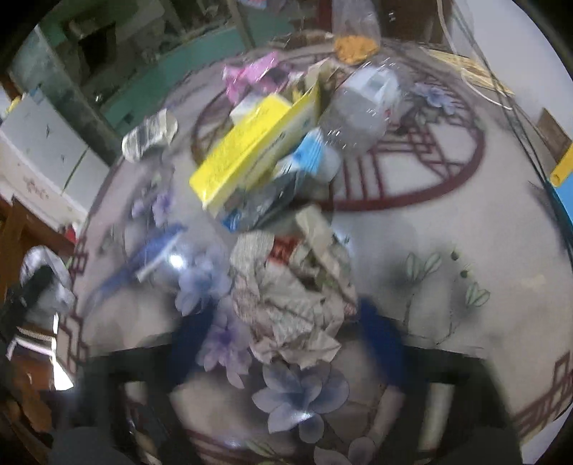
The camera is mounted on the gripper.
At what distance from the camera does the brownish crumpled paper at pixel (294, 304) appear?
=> 9.8 centimeters
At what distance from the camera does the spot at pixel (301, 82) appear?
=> 15.0 centimeters
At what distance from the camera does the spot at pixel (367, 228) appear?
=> 15.8 centimeters
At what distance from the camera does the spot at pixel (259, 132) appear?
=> 16.7 centimeters
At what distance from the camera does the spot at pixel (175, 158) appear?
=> 26.3 centimeters
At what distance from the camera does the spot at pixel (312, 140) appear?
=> 13.5 centimeters
